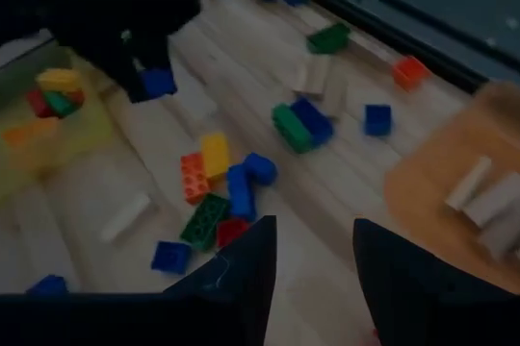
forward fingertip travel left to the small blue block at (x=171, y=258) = 19.3 cm.
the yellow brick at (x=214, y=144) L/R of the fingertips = Left.
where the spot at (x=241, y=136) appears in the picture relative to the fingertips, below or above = Above.
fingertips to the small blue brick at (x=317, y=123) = 29.6 cm.
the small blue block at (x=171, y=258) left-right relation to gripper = Left.
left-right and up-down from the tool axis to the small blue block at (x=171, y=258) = 14.0 cm to the left, 15.2 cm down.
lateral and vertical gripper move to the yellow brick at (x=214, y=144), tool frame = 10.9 cm to the left, 5.2 cm down.
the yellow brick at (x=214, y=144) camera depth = 41.0 cm.
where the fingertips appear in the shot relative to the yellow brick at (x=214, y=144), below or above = Below.
